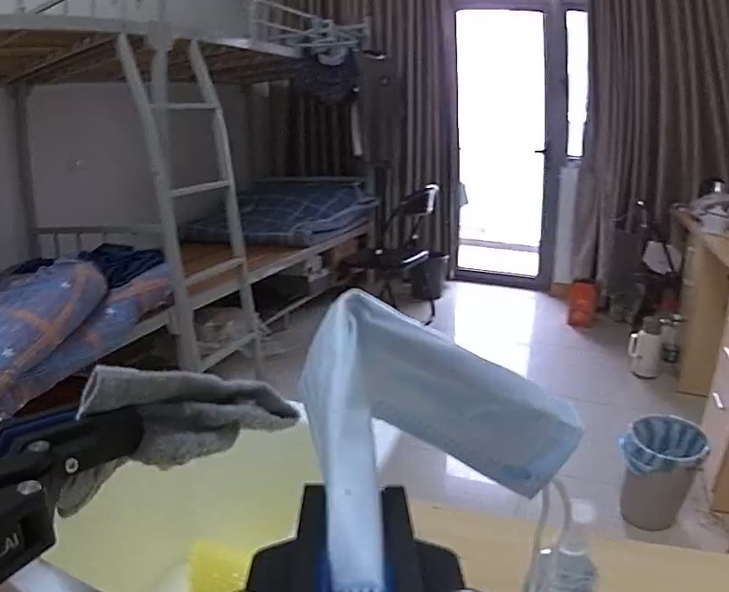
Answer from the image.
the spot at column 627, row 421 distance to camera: 1.939 m
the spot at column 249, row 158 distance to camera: 3.861 m
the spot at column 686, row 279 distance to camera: 2.321 m
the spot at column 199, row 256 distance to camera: 2.459 m
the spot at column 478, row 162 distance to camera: 3.612 m
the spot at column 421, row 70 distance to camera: 3.403 m
